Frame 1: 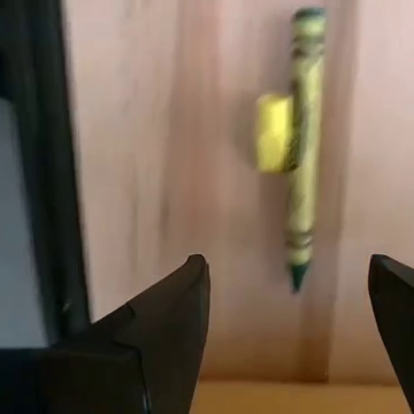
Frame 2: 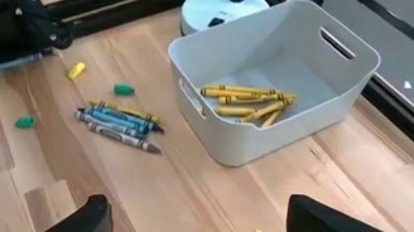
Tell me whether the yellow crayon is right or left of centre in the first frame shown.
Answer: Right.
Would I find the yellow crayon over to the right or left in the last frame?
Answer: Left.
